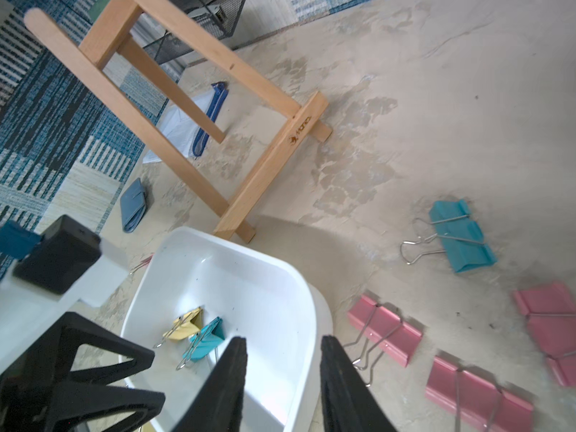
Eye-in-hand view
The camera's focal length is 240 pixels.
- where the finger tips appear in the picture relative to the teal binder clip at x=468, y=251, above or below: Below.
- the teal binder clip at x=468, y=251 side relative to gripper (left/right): Right.
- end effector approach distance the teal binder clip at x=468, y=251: 9.0cm.
